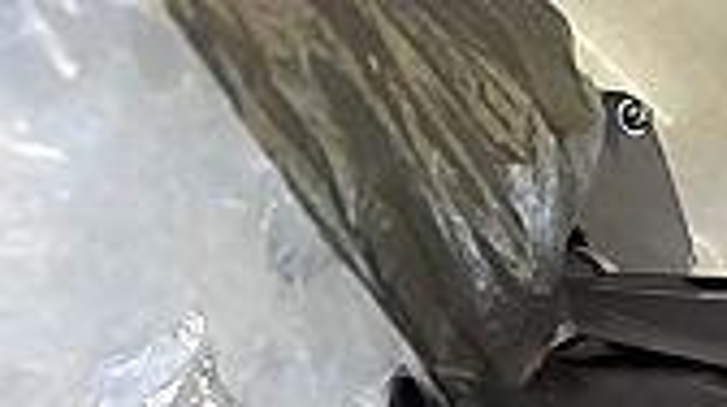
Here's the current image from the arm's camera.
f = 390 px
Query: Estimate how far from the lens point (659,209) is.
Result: Around 54.8 centimeters.
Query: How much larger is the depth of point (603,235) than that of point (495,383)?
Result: Around 38.9 centimeters.
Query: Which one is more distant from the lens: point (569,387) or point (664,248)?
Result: Point (664,248).
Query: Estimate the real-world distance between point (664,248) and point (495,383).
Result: Around 56.6 centimeters.
